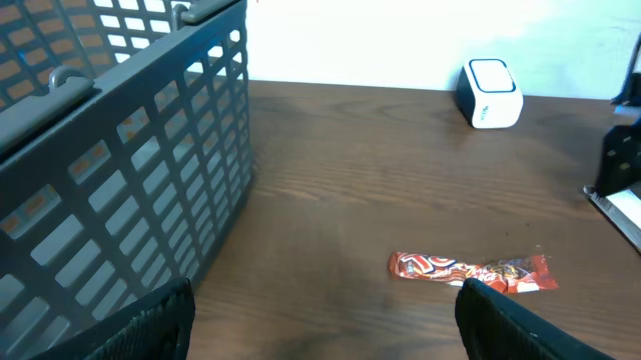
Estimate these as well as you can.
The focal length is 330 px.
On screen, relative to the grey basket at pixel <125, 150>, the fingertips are lower.
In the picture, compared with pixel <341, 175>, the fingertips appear lower.
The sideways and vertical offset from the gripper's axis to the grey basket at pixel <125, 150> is 12.0 cm left and 0.2 cm up.
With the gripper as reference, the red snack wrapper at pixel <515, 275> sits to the right.
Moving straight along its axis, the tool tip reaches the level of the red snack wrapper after 22.3 cm.
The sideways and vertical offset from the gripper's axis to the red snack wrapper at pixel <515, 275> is 22.6 cm right and 19.7 cm down.
